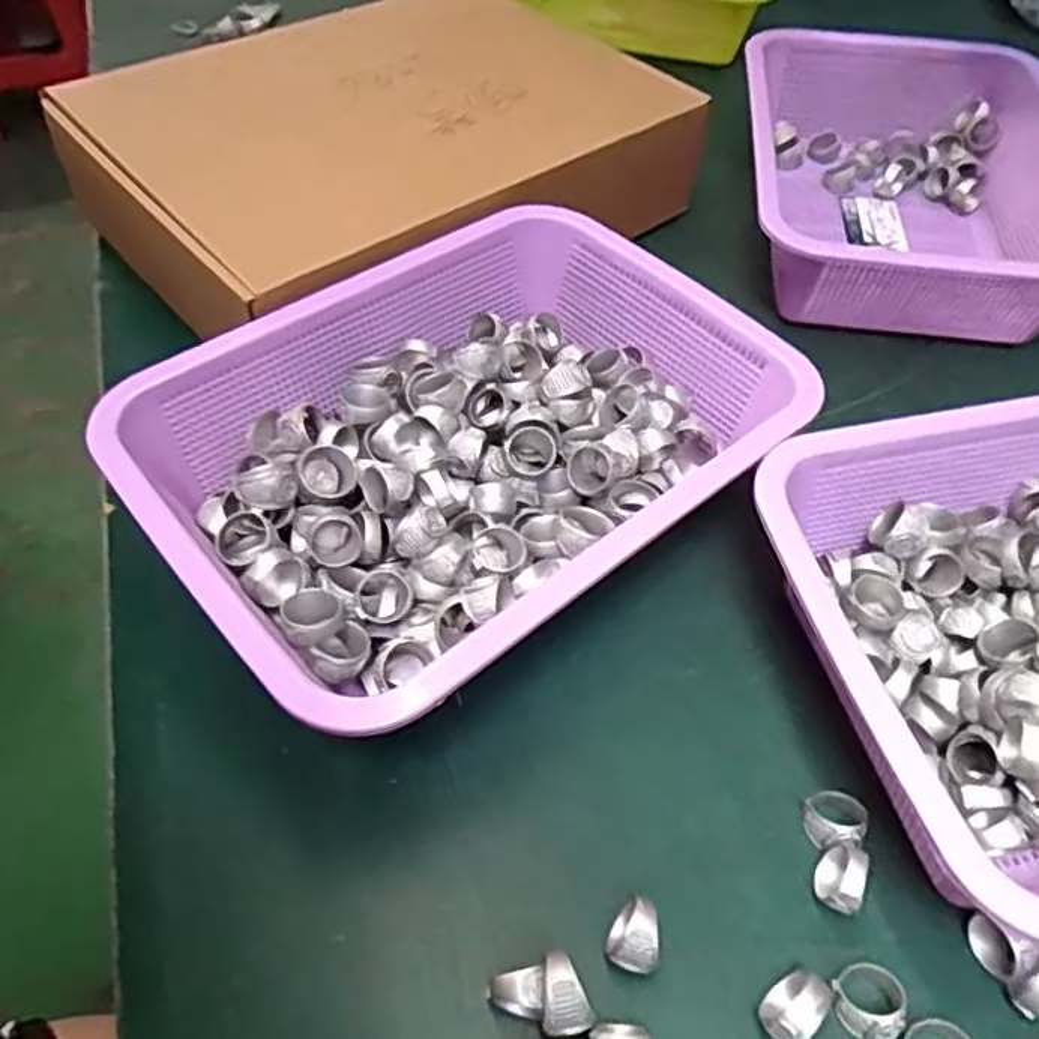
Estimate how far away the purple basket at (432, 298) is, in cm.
43.4
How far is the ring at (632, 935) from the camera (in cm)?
32.2
